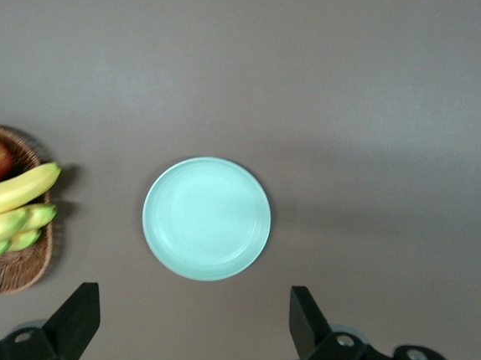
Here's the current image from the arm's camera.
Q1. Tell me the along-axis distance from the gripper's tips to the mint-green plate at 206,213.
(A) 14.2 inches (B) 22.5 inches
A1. (A) 14.2 inches

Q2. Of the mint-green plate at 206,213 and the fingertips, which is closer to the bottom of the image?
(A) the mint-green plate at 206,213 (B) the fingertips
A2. (B) the fingertips

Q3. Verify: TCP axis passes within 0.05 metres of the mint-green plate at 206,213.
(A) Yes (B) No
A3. (A) Yes

